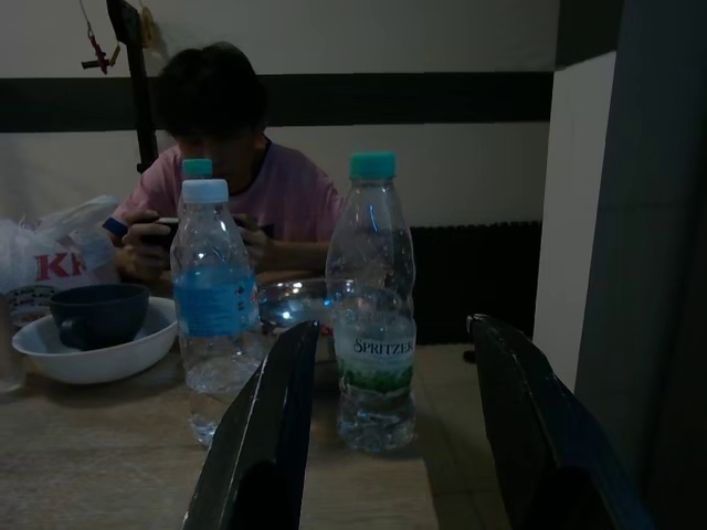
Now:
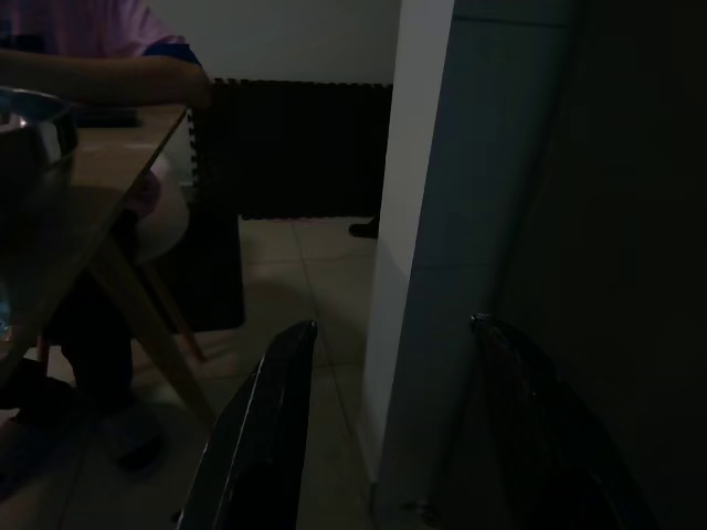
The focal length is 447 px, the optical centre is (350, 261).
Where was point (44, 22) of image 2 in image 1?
[277, 215]
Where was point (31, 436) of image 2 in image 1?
out of view
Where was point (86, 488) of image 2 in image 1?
out of view
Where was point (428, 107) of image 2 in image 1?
[580, 270]
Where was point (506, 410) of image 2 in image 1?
on the gripper
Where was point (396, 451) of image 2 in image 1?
out of view
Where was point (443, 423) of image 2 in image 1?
out of view
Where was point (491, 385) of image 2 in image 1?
on the gripper
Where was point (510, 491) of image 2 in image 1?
on the gripper
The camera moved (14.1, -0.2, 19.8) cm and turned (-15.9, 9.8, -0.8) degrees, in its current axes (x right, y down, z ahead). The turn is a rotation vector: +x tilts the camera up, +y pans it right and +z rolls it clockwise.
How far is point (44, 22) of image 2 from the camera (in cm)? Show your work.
In image 1: (277, 215)
Lens distortion: small
Corrected for the turn = (277, 215) rotated by (15.9, -9.8, 0.8) degrees = (188, 75)
Disparity in x = 188 - 44 = 144 px
Pixels from centre = 188 - 350 = -162 px
Depth = (focal length * move right - pixels from centre * move ahead) / disparity = (447 * 14.1 - (-162) * 19.8) / 144 = (6302.7 - (-3207.6)) / 144 = 9510.3 / 144 = 66.0 cm
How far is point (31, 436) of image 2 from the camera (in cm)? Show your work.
In image 1: out of view, so can't triangulate
Depth ~ 87.6 cm
